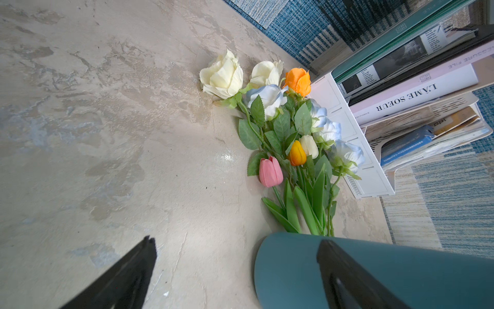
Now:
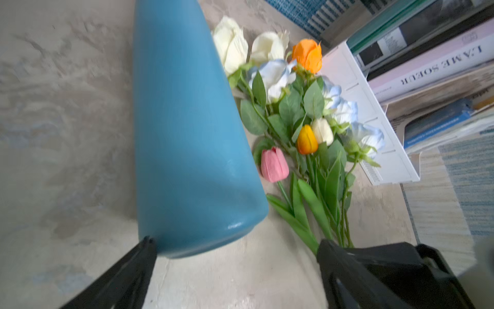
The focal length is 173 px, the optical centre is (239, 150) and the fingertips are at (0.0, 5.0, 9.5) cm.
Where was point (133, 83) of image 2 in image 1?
[156, 96]
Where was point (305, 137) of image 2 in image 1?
[296, 150]
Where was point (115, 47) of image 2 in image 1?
[144, 66]
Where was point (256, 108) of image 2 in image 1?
[252, 126]
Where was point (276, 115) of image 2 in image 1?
[271, 131]
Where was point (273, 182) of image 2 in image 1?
[269, 187]
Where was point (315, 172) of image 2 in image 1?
[304, 181]
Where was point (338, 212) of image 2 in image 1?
[324, 218]
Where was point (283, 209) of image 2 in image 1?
[277, 212]
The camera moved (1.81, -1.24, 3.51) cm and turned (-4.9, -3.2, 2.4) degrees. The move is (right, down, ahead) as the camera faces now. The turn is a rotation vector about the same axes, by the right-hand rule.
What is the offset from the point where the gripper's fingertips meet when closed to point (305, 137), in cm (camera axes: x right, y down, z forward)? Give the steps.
Match in image 1: (296, 150)
Lens distortion: small
Corrected for the turn = (296, 150) rotated by (4.9, 3.2, -2.4) degrees = (307, 132)
Parallax in y = 132 - 137 = -5 px, too small to triangulate
Estimated depth ≈ 25.8 cm
Right of the camera ≈ 9.9 cm
Down from the camera ≈ -1.8 cm
From the fingertips = (right, down, depth) - fingertips = (9.9, -1.8, 25.8) - (0.0, 5.0, 9.5) = (9.9, -6.8, 16.3) cm
Would the fingertips close on that exact spot? no
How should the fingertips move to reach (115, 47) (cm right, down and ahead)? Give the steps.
Match in image 1: (144, 66)
Lens distortion: small
Corrected for the turn = (144, 66) rotated by (4.9, 3.2, -2.4) degrees = (149, 54)
Parallax in x = 149 - 115 = 34 px
Pixels from centre = 149 - 239 = -90 px
Depth = (focal length × move right - pixels from centre × move ahead) / parallax = (173 × 1.81 - (-90) × 3.51) / 34 = (313.13 - (-315.9)) / 34 = 629.03 / 34 = 18.5 cm
Right of the camera ≈ -13.2 cm
Down from the camera ≈ -10.3 cm
From the fingertips = (right, down, depth) - fingertips = (-13.2, -10.3, 18.5) - (0.0, 5.0, 9.5) = (-13.2, -15.3, 9.0) cm
Would the fingertips close on that exact spot? no
